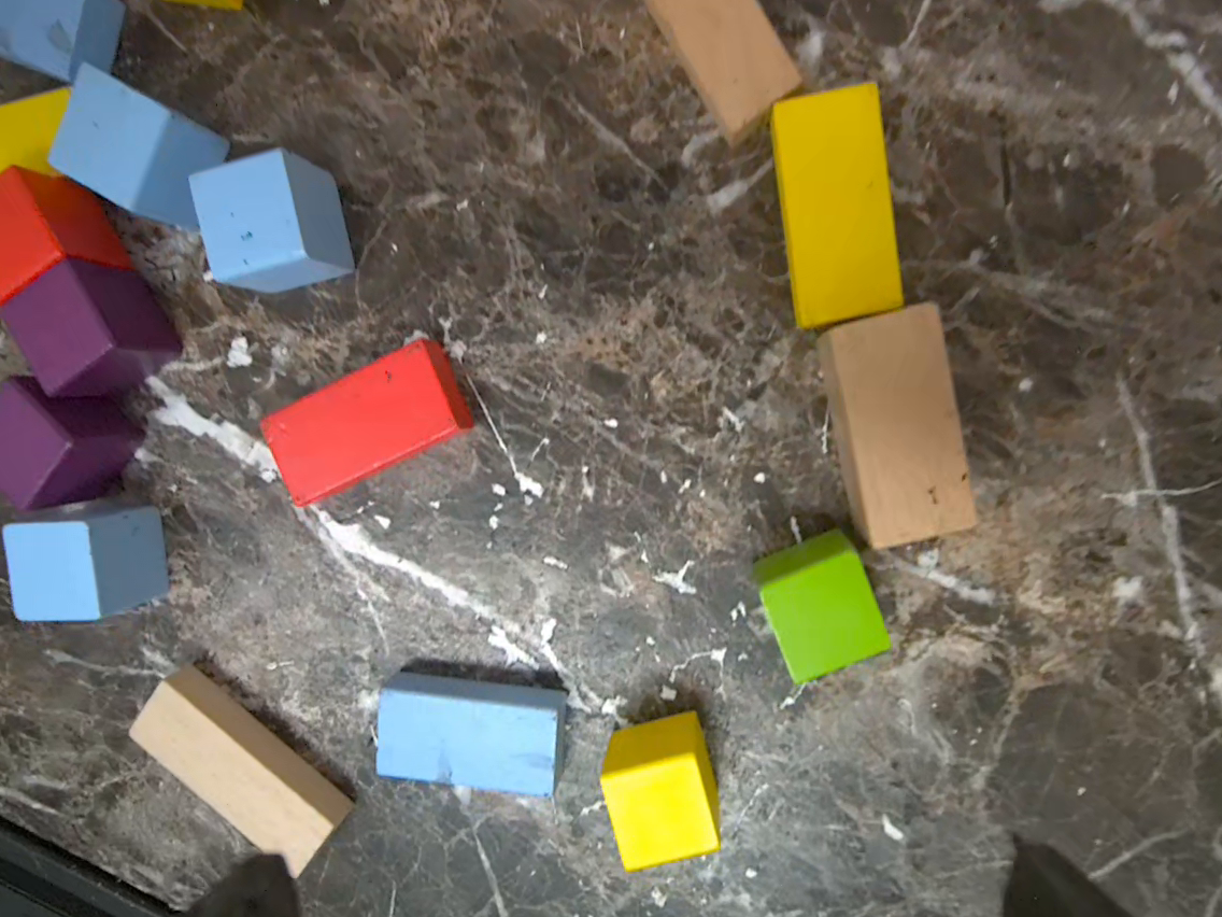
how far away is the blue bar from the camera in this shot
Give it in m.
0.236 m

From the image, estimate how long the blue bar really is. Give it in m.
0.061 m

